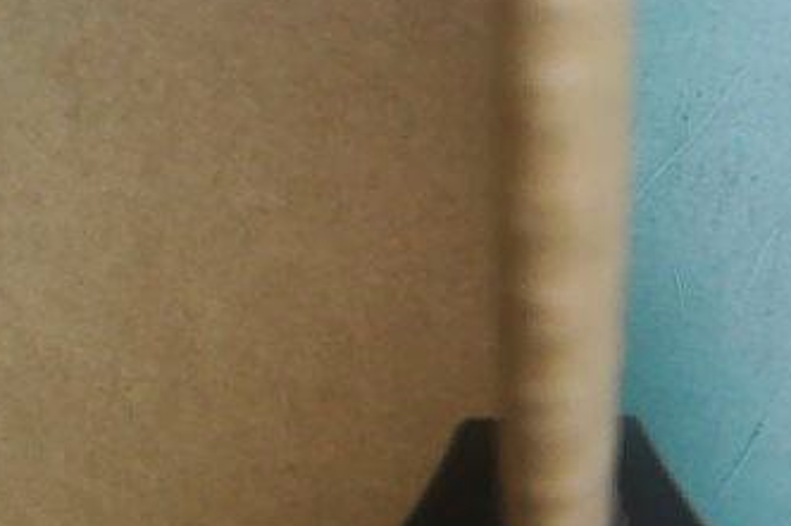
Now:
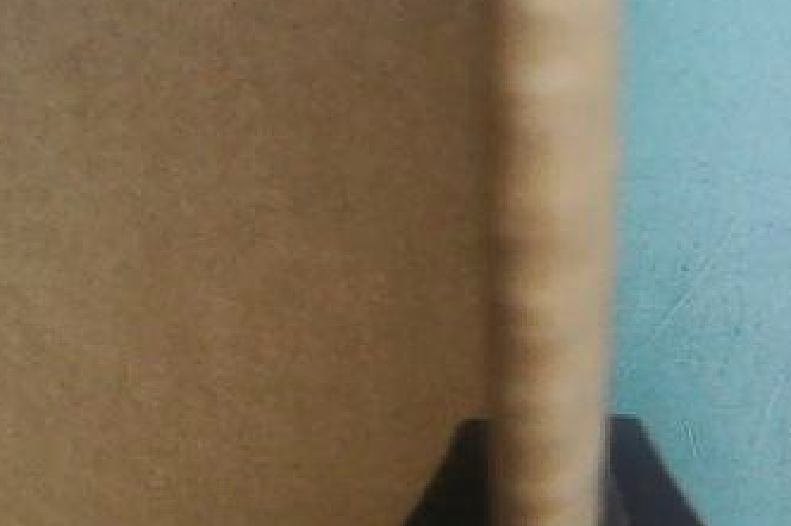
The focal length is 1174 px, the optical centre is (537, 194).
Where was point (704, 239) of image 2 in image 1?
[707, 88]
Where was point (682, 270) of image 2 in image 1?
[682, 119]
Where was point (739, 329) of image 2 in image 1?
[736, 181]
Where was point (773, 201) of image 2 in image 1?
[781, 52]
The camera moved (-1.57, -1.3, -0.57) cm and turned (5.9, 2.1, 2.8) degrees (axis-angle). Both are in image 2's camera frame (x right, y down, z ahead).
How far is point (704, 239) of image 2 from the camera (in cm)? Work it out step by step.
Same point in image 1: (707, 88)
Lens distortion: small
Without the rotation = (707, 88) rotated by (-5.9, -2.1, -2.8) degrees = (660, 202)
Parallax in x = 660 - 704 = -44 px
Pixels from centre = 660 - 537 = 123 px
Depth = (focal length * move right - pixels from centre * move ahead) / parallax = (1174 * (-1.57) - 123 * (-0.57)) / (-44) = (-1843.18 - (-70.11)) / (-44) = -1773.07 / (-44) = 40.3 cm
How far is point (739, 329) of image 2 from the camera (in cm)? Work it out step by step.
Same point in image 1: (736, 181)
Lens distortion: small
Without the rotation = (736, 181) rotated by (-5.9, -2.1, -2.8) degrees = (695, 293)
Parallax in x = 695 - 739 = -44 px
Pixels from centre = 695 - 537 = 158 px
Depth = (focal length * move right - pixels from centre * move ahead) / parallax = (1174 * (-1.57) - 158 * (-0.57)) / (-44) = (-1843.18 - (-90.06)) / (-44) = -1753.12 / (-44) = 39.8 cm
